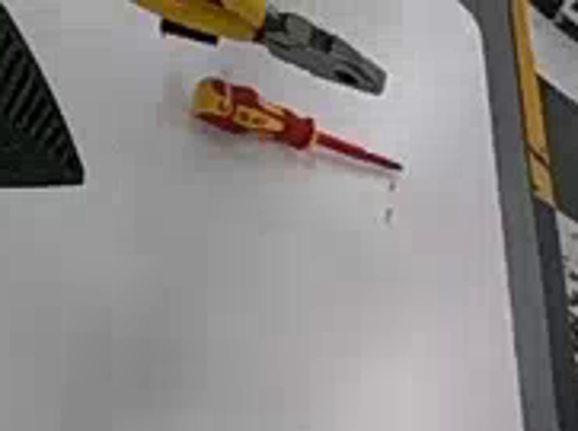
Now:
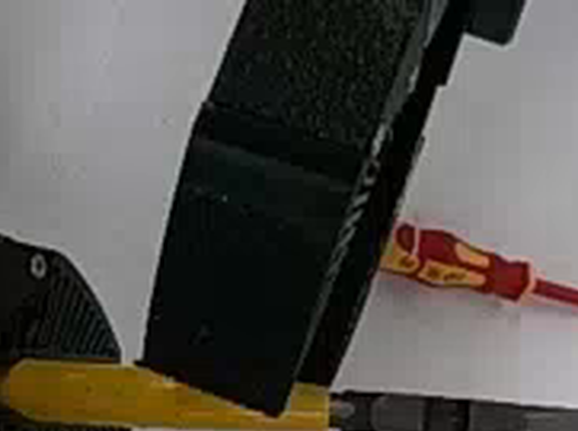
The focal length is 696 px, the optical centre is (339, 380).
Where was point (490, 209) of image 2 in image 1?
[275, 90]
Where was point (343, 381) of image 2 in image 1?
[189, 194]
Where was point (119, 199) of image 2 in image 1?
out of view
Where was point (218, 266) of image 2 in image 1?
out of view
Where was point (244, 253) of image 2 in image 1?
out of view
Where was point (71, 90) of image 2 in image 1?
out of view
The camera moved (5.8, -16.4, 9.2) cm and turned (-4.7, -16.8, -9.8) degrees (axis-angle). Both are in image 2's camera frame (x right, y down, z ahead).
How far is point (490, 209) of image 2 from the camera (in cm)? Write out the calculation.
Same point in image 1: (275, 90)
Lens distortion: small
Corrected for the turn = (275, 90) rotated by (4.7, 16.8, 9.8) degrees = (542, 22)
Shift in y = 22 - 209 = -187 px
Pixels from centre = 22 - 380 = -358 px
Depth = (focal length * move down - pixels from centre * move ahead) / shift = (696 * (-16.4) - (-358) * 9.2) / (-187) = (-11414.4 - (-3293.6)) / (-187) = -8120.8 / (-187) = 43.4 cm
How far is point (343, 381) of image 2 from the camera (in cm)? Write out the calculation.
Same point in image 1: (189, 194)
Lens distortion: small
Corrected for the turn = (189, 194) rotated by (4.7, 16.8, 9.8) degrees = (433, 128)
Shift in y = 128 - 381 = -253 px
Pixels from centre = 128 - 380 = -252 px
Depth = (focal length * move down - pixels from centre * move ahead) / shift = (696 * (-16.4) - (-252) * 9.2) / (-253) = (-11414.4 - (-2318.4)) / (-253) = -9096 / (-253) = 36.0 cm
